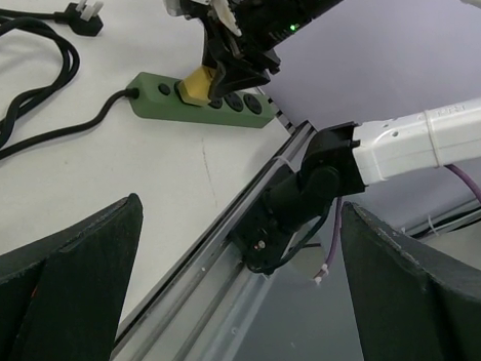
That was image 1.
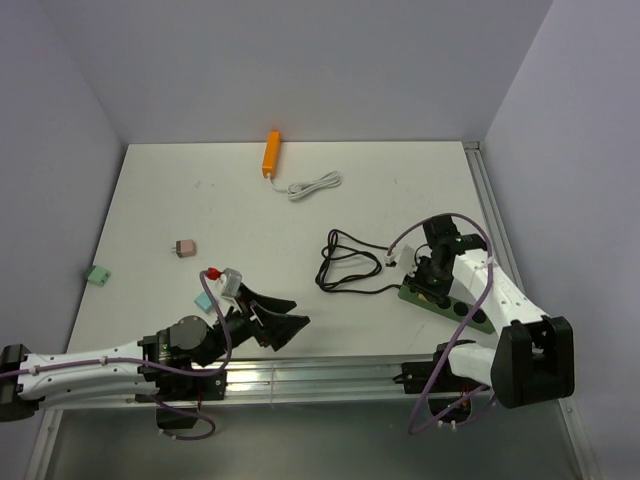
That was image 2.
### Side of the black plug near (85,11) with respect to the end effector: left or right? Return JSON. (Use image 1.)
{"estimate": "left"}

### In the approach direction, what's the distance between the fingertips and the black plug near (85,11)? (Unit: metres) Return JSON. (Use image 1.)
{"estimate_m": 0.337}

